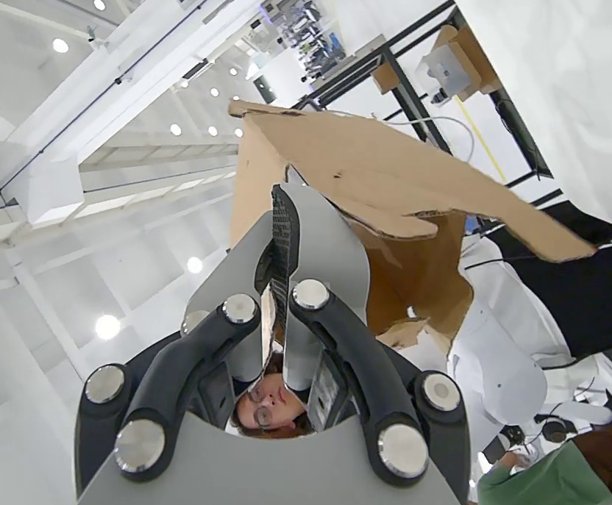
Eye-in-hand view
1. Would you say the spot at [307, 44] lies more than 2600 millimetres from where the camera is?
yes
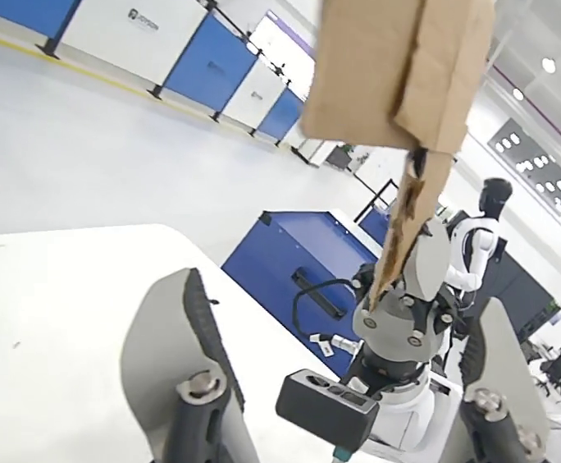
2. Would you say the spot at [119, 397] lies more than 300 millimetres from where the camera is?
yes
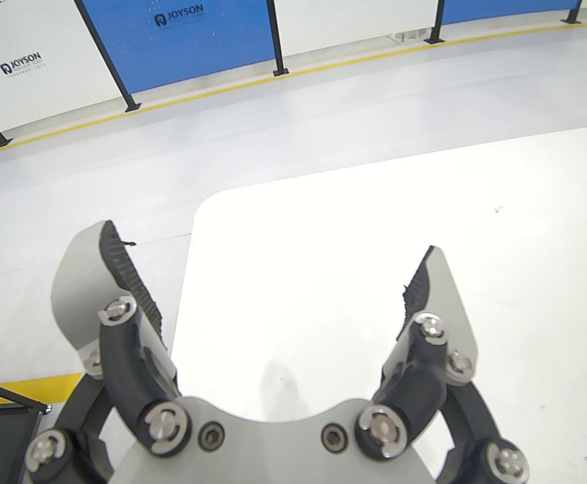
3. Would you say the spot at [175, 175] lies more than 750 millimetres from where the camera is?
yes
